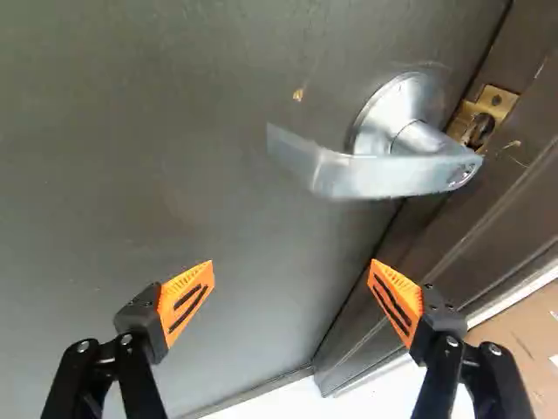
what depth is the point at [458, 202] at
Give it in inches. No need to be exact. 8
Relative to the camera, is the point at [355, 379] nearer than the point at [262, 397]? yep
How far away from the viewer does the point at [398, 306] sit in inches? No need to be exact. 5
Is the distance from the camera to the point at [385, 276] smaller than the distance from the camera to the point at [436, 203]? yep
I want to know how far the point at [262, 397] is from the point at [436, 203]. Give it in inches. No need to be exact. 36
